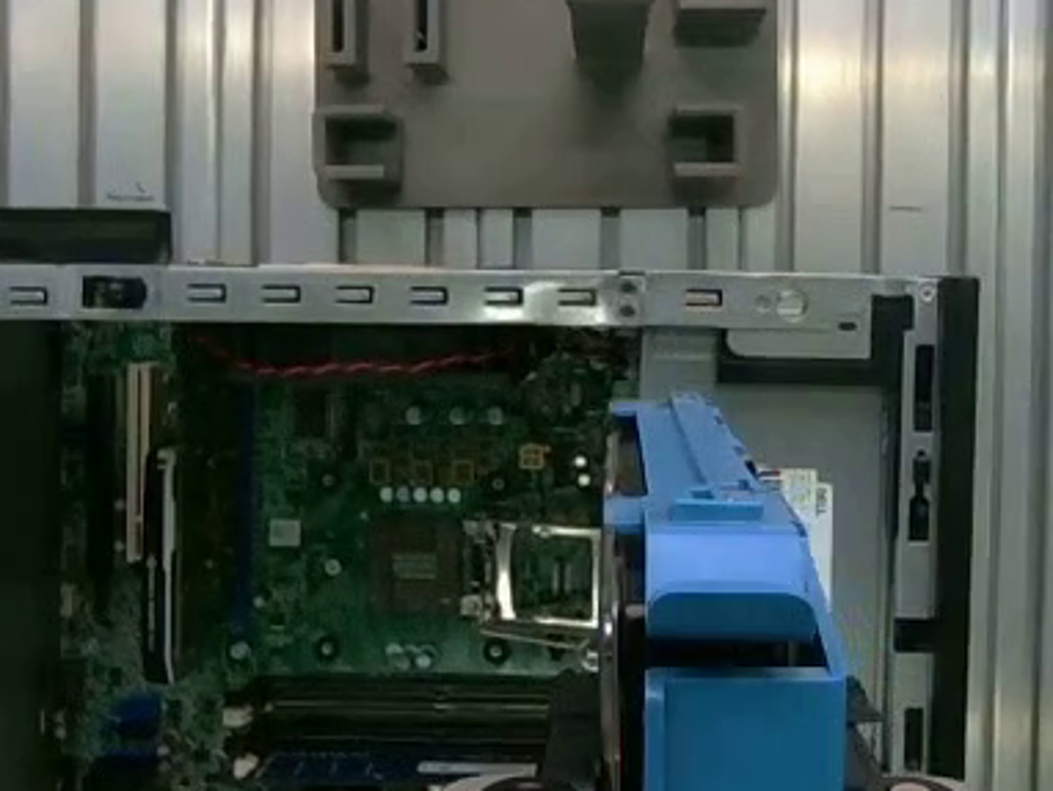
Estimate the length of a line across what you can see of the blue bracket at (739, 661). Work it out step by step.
Real span ≈ 2.0 cm
Opposite edges: (648, 669), (843, 652)
Span in the image = √((843 - 648)² + (669 - 652)²) = 196 px
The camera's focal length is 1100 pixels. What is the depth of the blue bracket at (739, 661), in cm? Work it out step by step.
Distance from the camera = focal length × real span / span in the image = 1100 × 2.0 / 196 = 11.2 cm
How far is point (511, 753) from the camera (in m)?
0.47
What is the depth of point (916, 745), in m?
0.34
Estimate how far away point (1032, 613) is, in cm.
50.7
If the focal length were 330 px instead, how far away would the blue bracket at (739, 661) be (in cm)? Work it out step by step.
Distance from the camera = focal length × real span / span in the image = 330 × 2.0 / 196 = 3.4 cm
